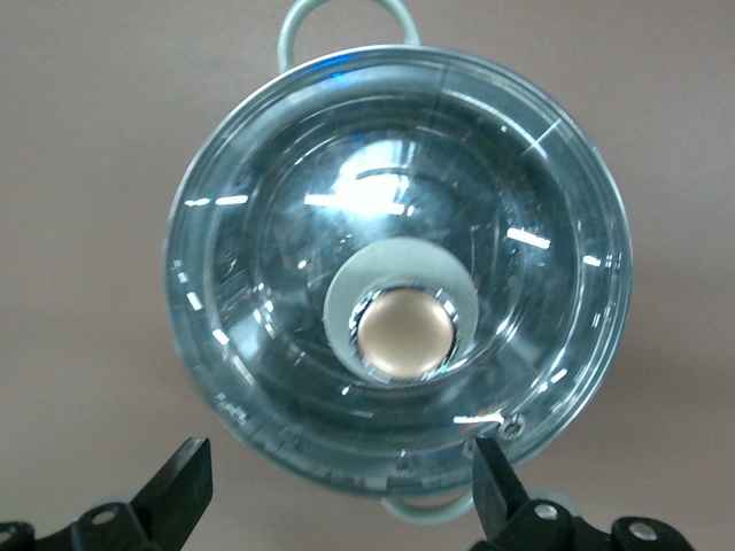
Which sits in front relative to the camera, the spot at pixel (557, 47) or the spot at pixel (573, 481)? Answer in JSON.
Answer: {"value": "spot at pixel (557, 47)"}
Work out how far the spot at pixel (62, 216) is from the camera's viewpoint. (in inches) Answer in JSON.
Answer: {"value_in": 14.1}
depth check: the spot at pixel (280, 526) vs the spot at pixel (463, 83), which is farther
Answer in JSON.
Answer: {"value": "spot at pixel (280, 526)"}
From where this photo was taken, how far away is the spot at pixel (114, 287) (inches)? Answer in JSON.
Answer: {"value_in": 14.6}
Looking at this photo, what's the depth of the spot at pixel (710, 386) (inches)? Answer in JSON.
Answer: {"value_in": 15.2}
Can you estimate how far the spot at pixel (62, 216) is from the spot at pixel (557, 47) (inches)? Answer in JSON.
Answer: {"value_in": 16.1}
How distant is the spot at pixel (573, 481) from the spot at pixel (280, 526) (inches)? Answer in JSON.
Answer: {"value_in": 10.9}
